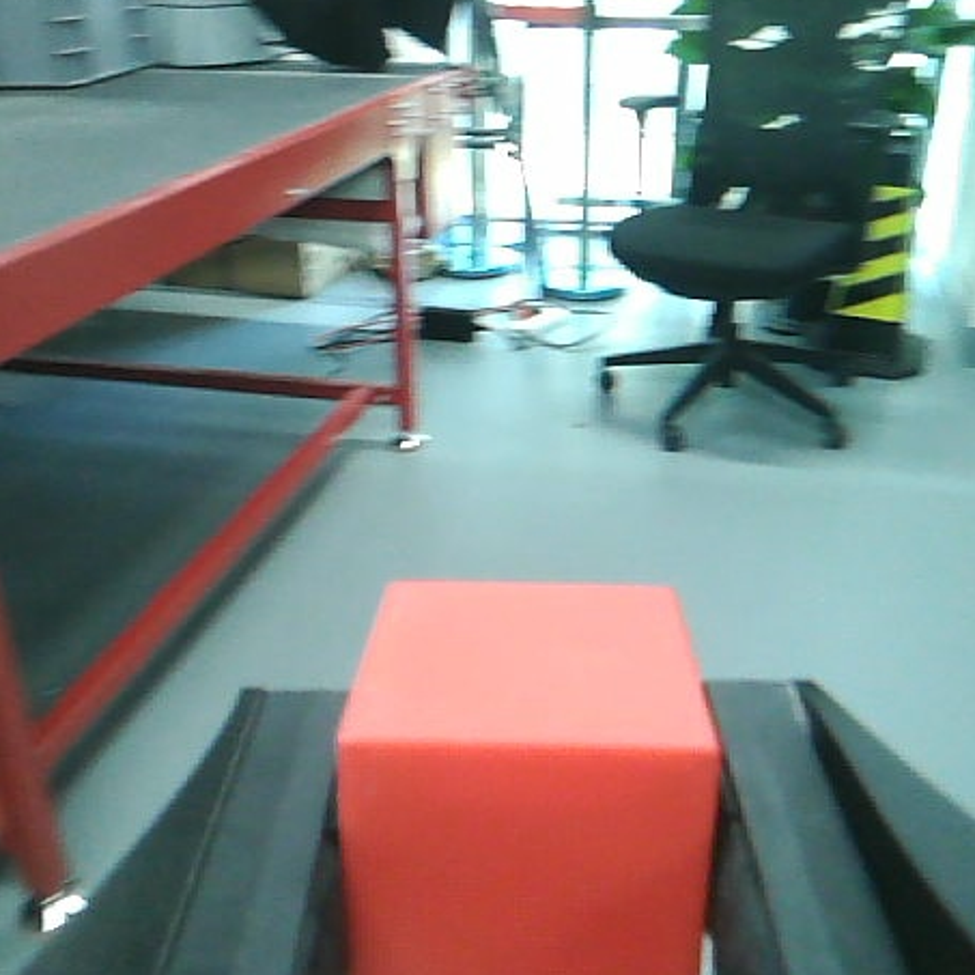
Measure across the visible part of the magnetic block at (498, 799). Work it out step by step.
True span ≈ 3.2 cm
Edge pixels: (338, 799), (717, 799)
Apparent span = 717 - 338 = 379 px
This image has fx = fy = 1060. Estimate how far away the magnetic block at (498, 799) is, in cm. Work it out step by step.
Depth = focal length * true span / apparent span = 1060 * 3.2 / 379 = 8.9 cm
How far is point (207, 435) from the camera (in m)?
2.486
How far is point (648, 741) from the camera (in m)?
0.090
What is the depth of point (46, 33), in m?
2.156
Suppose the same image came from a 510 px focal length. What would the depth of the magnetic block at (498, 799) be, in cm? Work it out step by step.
Depth = focal length * true span / apparent span = 510 * 3.2 / 379 = 4.3 cm
